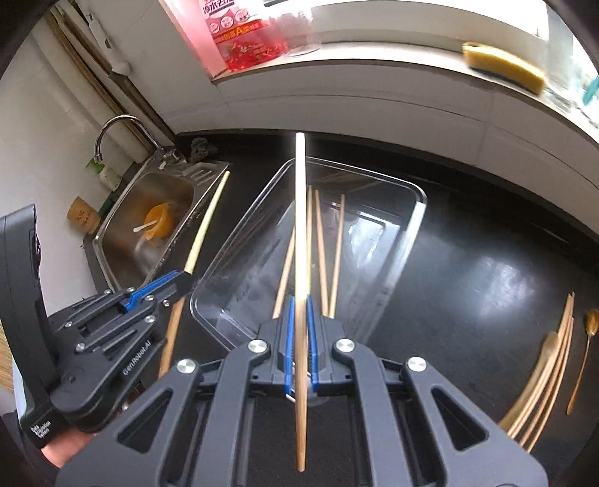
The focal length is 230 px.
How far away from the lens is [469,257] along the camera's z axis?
232 mm

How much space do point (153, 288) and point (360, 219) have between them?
0.837ft

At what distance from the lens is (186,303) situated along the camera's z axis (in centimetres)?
32.8

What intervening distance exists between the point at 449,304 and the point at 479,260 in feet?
0.240

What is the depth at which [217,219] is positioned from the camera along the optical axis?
1.281 ft

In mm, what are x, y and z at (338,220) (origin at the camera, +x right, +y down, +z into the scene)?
(52, -35, 309)

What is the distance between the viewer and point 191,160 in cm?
49.0

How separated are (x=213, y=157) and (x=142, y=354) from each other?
0.498 meters

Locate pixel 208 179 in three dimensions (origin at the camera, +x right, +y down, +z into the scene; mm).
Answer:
(-199, -144, 453)

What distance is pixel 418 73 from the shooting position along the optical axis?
0.580 ft

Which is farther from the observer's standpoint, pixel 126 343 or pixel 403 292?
pixel 403 292

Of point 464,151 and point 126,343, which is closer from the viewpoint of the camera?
point 126,343

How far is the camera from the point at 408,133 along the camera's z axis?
26.3cm

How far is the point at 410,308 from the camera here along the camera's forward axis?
23.4 cm

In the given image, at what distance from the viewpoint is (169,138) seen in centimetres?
60.9

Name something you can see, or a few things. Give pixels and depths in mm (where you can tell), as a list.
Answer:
- spoon (591, 324)
- clear plastic tray (407, 224)
- steel sink (146, 224): 654 mm
- sponge (502, 65)

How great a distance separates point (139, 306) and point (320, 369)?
12.4cm

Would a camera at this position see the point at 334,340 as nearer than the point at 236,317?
Yes
